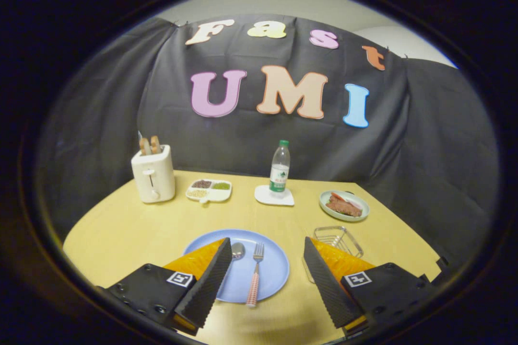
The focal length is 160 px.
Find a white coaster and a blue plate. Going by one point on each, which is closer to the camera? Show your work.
White coaster: at (271, 198), depth ≈ 56.5 cm
Blue plate: at (232, 293), depth ≈ 19.1 cm
Compare the depths: 19.1 < 56.5
Closer to the camera: blue plate
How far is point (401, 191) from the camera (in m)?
0.783
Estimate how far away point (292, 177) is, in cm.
86.4
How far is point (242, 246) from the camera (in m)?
0.308
